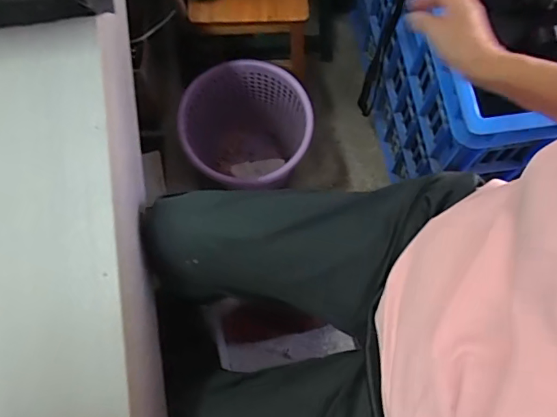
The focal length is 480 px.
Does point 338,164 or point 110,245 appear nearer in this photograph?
point 110,245

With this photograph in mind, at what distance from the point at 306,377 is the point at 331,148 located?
82.0 cm

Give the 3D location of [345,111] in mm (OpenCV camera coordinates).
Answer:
(188, -271, 1323)

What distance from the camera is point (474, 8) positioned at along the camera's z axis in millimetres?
519

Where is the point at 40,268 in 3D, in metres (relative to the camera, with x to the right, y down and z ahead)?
(-0.223, 0.057, 0.469)

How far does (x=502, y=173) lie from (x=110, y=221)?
2.172 feet

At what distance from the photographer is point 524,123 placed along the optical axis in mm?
623

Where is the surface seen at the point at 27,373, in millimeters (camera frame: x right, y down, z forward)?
(-217, 143, 434)

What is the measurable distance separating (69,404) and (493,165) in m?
0.727

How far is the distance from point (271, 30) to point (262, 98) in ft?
0.615

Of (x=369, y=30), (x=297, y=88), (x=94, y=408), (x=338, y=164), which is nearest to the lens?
(x=94, y=408)

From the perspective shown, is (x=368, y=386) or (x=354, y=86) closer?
(x=368, y=386)

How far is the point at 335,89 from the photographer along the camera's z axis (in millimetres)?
1342

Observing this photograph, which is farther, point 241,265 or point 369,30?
point 369,30

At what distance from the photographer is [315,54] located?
132.5cm

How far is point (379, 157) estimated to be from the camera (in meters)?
1.246

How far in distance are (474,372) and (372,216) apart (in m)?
0.216

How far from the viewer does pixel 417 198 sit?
0.515 meters

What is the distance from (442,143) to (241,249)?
1.380 ft

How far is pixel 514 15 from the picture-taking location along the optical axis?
0.689 m

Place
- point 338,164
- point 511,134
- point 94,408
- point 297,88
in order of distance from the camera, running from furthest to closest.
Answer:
point 338,164, point 297,88, point 511,134, point 94,408

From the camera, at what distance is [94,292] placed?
1.482ft

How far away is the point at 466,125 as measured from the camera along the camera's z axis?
65.4cm
